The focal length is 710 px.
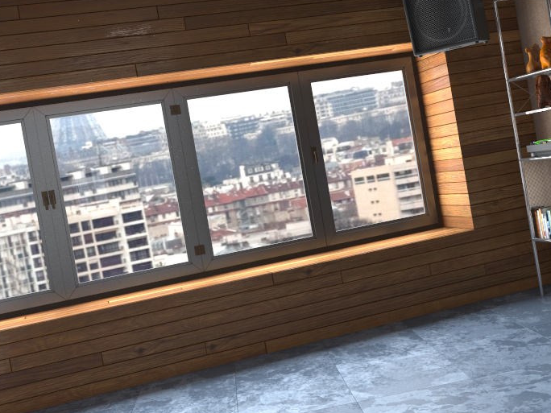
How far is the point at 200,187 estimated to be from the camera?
519 centimetres

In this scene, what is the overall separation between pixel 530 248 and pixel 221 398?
272 centimetres

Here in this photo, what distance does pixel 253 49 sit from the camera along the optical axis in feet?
15.8

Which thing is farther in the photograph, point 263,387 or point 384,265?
point 384,265

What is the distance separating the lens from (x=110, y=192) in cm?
503

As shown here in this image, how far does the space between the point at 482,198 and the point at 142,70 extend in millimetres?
2629

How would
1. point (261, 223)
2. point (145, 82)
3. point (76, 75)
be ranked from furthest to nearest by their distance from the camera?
point (261, 223) → point (145, 82) → point (76, 75)

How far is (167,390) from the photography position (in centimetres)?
441

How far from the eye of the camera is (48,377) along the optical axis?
4480mm

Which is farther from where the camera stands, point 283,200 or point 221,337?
point 283,200

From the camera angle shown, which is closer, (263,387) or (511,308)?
(263,387)

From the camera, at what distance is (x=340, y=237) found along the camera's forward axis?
5.47 meters

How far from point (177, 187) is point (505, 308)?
96.4 inches

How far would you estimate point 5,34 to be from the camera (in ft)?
14.4

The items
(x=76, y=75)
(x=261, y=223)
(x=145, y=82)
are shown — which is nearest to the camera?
(x=76, y=75)

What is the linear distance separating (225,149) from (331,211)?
94 cm

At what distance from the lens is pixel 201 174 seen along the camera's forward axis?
520cm

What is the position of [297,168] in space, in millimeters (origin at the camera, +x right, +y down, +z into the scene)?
(168, -287, 5392)

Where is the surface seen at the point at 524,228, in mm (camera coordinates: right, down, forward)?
(1878, 164, 5383)

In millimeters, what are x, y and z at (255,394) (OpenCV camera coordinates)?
(-109, 1048, 4016)

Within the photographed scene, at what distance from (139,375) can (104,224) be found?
109cm

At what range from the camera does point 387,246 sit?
5132mm

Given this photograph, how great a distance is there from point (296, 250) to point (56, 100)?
2.03 m
